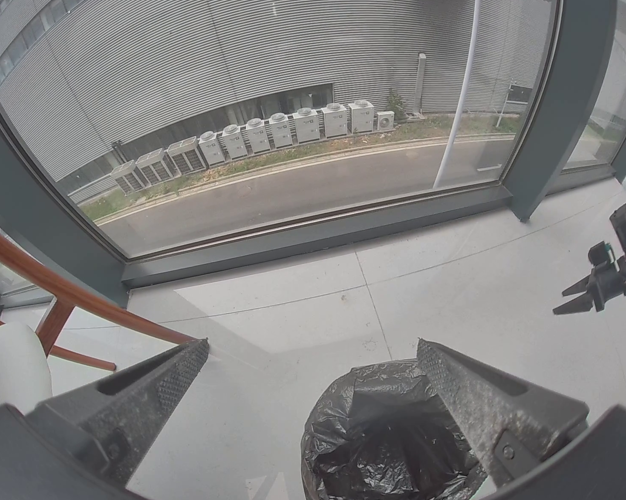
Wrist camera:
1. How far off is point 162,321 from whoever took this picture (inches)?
About 22.2 inches
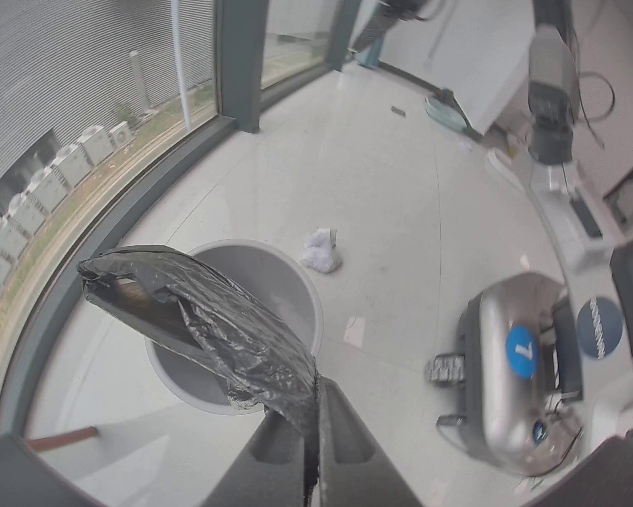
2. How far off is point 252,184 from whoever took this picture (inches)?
About 27.3 inches
